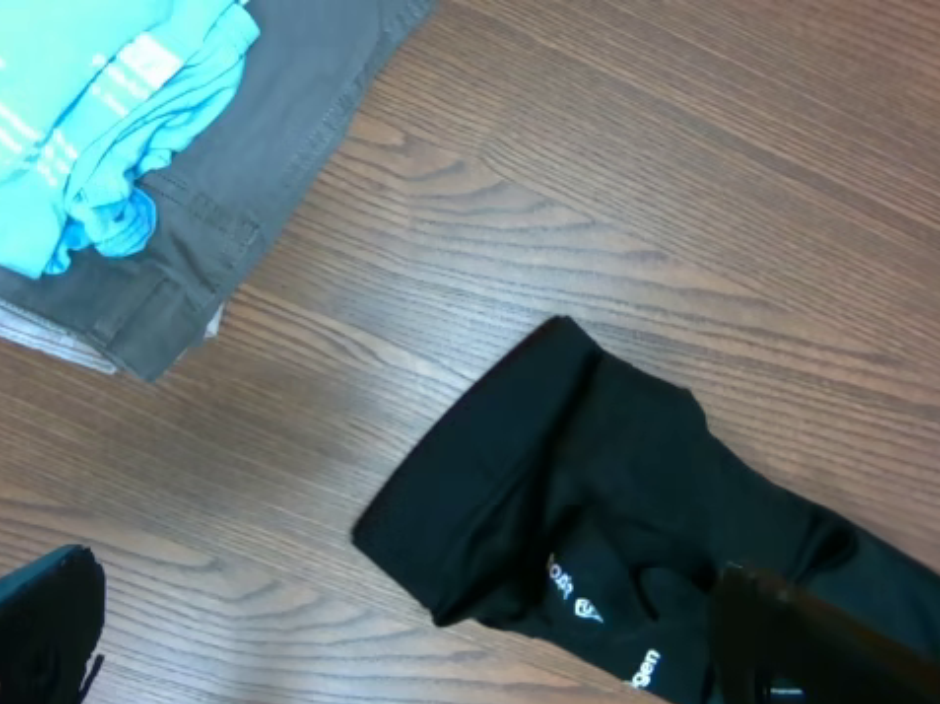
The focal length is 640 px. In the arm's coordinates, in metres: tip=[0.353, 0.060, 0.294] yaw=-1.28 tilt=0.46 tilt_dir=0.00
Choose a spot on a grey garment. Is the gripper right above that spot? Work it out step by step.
Grey garment: pixel (134, 304)
Spot straight below the gripper: (337, 400)
Offset right in the image ~ -0.099 m
Offset up in the image ~ 0.053 m
Image right, in the arm's axes = (cos(yaw), sin(yaw)) = (cos(-1.28), sin(-1.28)) = (0.287, -0.958)
Image up, in the arm's axes = (-sin(yaw), cos(yaw)) = (0.958, 0.287)
Move = offset right * image right + offset up * image up = -0.099 * (0.287, -0.958) + 0.053 * (0.958, 0.287) = (0.022, 0.110) m
Target = tip + move = (0.353, 0.060) + (0.022, 0.110) = (0.375, 0.170) m
Length of the move = sqrt(0.022**2 + 0.110**2) = 0.112 m
Lined up (within 0.02 m)? 0.112 >= 0.02, so no
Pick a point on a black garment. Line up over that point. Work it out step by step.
Black garment: pixel (558, 521)
Spot straight below the gripper: (337, 400)
Offset right in the image ~ 0.140 m
Offset up in the image ~ -0.076 m
Image right, in the arm's axes = (cos(yaw), sin(yaw)) = (cos(-1.28), sin(-1.28)) = (0.287, -0.958)
Image up, in the arm's axes = (-sin(yaw), cos(yaw)) = (0.958, 0.287)
Move = offset right * image right + offset up * image up = 0.140 * (0.287, -0.958) + (-0.076) * (0.958, 0.287) = (-0.033, -0.156) m
Target = tip + move = (0.353, 0.060) + (-0.033, -0.156) = (0.320, -0.096) m
Length of the move = sqrt((-0.033)**2 + (-0.156)**2) = 0.159 m
Lined up before the move (within 0.02 m)? 0.159 >= 0.02, so no
